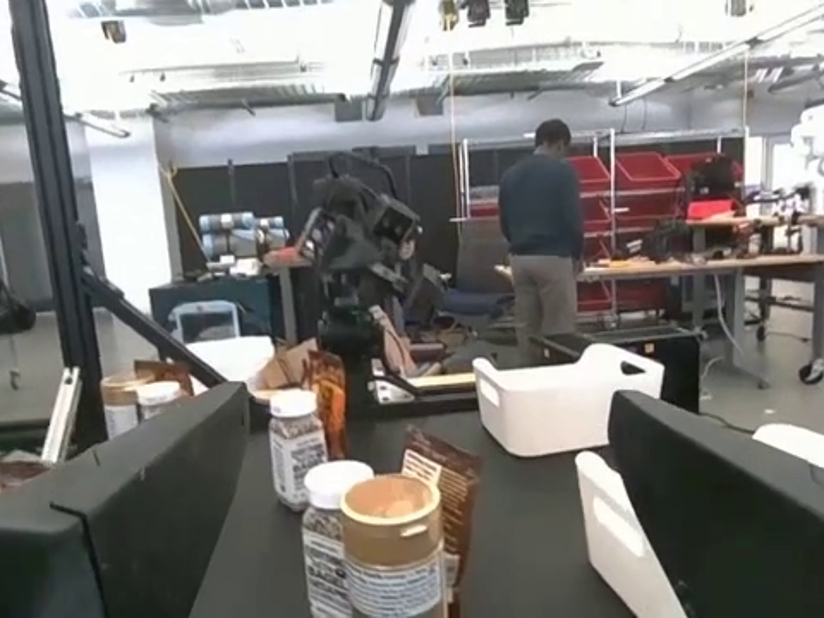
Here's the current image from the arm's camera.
Prompt: If the brown-backed sachet at (442, 464) and the white-lidded jar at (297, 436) were packed into a tray keeping their left-to-right order from the photo, which end would the brown-backed sachet at (442, 464) go in, left or right?
Response: right

Prompt: If a person has spotted the brown-backed sachet at (442, 464), is looking rightward in the picture the right advice for finding the white-lidded jar?
Response: no

